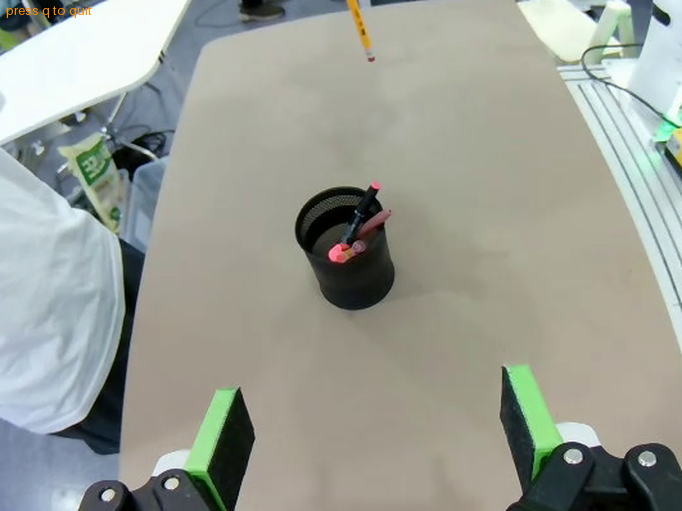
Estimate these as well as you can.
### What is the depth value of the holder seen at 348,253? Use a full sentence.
The distance from the camera to the holder seen at 348,253 is 38.3 centimeters.

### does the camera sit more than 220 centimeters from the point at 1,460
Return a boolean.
false

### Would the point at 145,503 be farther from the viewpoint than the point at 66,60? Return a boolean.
false

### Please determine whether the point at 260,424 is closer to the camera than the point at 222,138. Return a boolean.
true

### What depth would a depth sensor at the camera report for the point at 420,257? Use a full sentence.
The point at 420,257 has a depth from the camera of 49.9 centimeters.

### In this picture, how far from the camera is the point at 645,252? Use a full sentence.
The camera's distance to the point at 645,252 comes out to 44.5 centimeters.

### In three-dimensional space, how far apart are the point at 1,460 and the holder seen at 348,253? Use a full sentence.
Measured point to point, the point at 1,460 and the holder seen at 348,253 are 197.3 centimeters apart.

